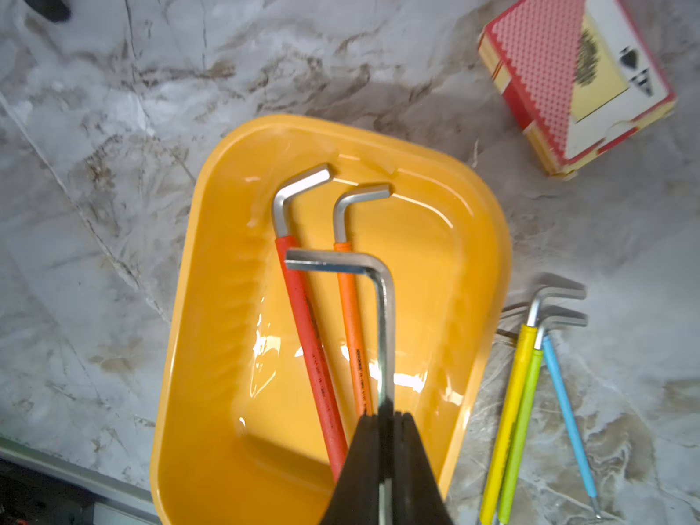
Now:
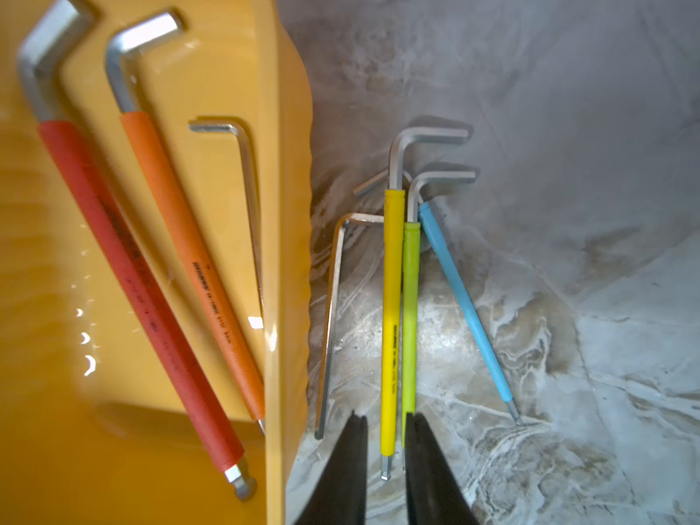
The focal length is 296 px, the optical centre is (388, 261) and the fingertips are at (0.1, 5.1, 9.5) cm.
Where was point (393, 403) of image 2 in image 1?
[499, 482]
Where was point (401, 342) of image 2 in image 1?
[514, 435]
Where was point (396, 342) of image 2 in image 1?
[512, 435]
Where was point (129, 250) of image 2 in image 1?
[315, 332]
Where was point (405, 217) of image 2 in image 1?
[533, 345]
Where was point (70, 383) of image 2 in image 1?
[228, 415]
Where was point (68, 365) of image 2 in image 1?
[232, 402]
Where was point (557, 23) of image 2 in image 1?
[657, 231]
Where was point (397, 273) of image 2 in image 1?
[521, 383]
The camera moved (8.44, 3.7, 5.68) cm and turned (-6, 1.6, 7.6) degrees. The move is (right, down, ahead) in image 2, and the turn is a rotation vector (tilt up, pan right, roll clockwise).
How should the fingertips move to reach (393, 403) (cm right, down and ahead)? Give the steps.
Match in image 1: (499, 482)
Lens distortion: small
With the camera's turn undone = (499, 482) rotated by (6, -1.6, -7.6) degrees = (507, 421)
Disparity in x = 507 - 393 = 114 px
Pixels from centre = 507 - 388 = 119 px
Depth = (focal length * move right - pixels from centre * move ahead) / disparity = (296 * 8.44 - 119 * 5.68) / 114 = (2498.24 - 675.92) / 114 = 1822.32 / 114 = 16.0 cm
Right of the camera ~ 0.3 cm
Down from the camera ~ 7.1 cm
Offset = (right, down, depth) - fingertips = (0.3, 7.1, 16.0) - (0.1, 5.1, 9.5) = (0.2, 2.0, 6.5) cm
Between the fingers? no
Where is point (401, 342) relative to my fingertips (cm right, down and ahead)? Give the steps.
Match in image 1: (514, 435)
Lens distortion: small
With the camera's turn undone = (514, 435) rotated by (6, -1.6, -7.6) degrees = (517, 378)
Disparity in x = 517 - 401 = 116 px
Pixels from centre = 517 - 388 = 129 px
Depth = (focal length * move right - pixels from centre * move ahead) / disparity = (296 * 8.44 - 129 * 5.68) / 116 = (2498.24 - 732.72) / 116 = 1765.52 / 116 = 15.2 cm
Right of the camera ~ 0.7 cm
Down from the camera ~ 3.9 cm
Offset = (right, down, depth) - fingertips = (0.7, 3.9, 15.2) - (0.1, 5.1, 9.5) = (0.6, -1.2, 5.7) cm
Between the fingers? no
